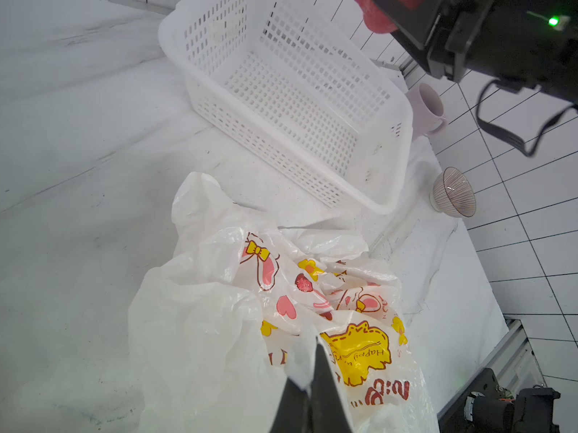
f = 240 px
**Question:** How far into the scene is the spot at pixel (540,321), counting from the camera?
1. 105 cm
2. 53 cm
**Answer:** 2.

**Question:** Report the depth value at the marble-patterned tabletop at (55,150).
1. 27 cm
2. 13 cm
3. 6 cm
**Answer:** 1.

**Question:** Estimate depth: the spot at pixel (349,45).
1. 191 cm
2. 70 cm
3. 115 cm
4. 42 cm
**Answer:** 4.

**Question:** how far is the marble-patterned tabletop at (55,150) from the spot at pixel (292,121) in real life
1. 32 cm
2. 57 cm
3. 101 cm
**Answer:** 1.

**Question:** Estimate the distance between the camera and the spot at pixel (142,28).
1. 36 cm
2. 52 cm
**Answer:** 1.

